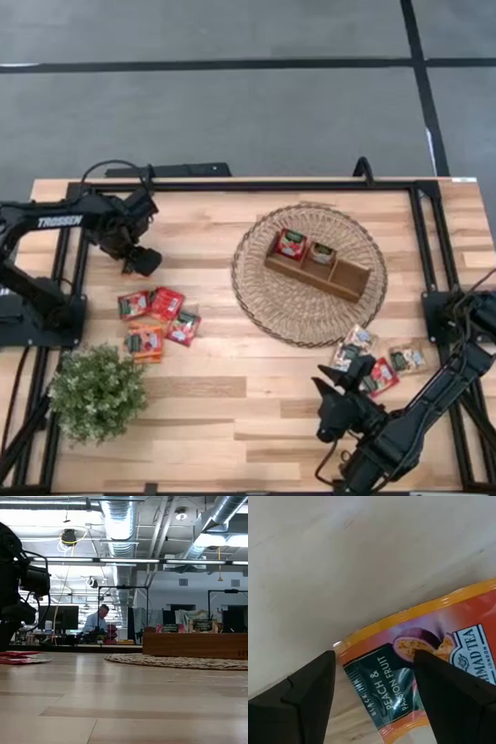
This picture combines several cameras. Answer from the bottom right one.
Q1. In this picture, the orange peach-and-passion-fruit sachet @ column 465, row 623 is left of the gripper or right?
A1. right

